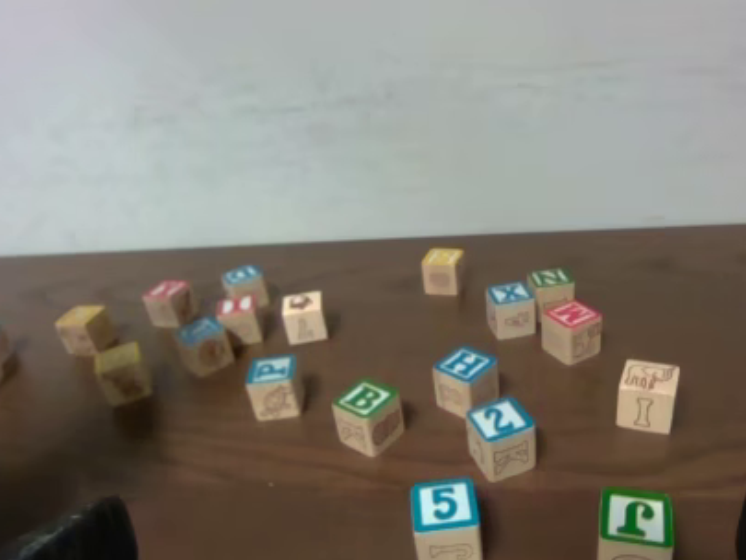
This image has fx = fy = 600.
Would you say the blue-edged cube at (x=468, y=369) or the block at (x=636, y=542) is farther from the camera? Format: JSON
Answer: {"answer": "blue-edged cube"}
Teleop here, how wide is the blue-edged cube at (x=468, y=369) so I can set the jaws, in metres? Format: JSON
Answer: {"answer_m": 0.039}
Quick one: is the small cube at (x=647, y=387) under 0.054 m wide? Format: JSON
Answer: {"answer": true}
Report the depth value at the small cube at (x=647, y=387). [metres] Format: JSON
Answer: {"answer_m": 0.331}
How far apart are the block at (x=636, y=542) and the blue-edged cube at (x=468, y=369) in real space, point to point, in metres? Format: JSON
Answer: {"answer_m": 0.144}
